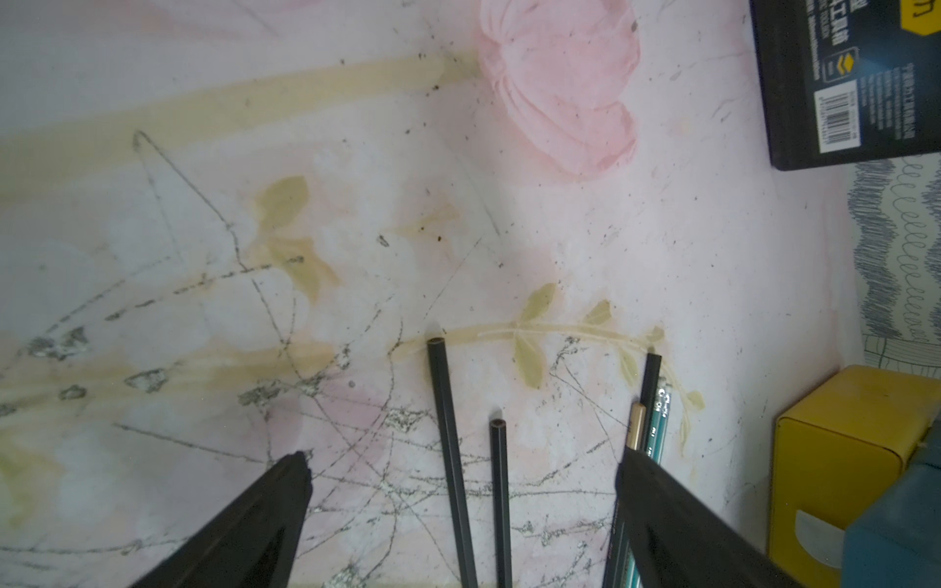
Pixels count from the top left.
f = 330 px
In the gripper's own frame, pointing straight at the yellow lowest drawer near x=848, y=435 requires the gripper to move down.
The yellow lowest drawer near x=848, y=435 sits 36.4 cm from the gripper's fingertips.
